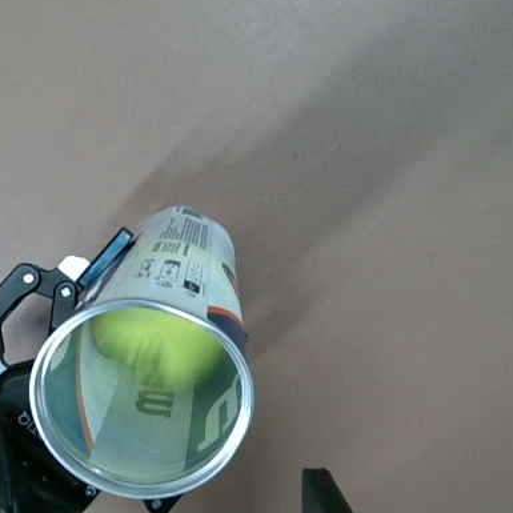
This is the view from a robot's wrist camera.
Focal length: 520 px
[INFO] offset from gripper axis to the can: left 1 cm / up 1 cm
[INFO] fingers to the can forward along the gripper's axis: 5 cm
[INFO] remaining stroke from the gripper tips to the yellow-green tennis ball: 6 cm
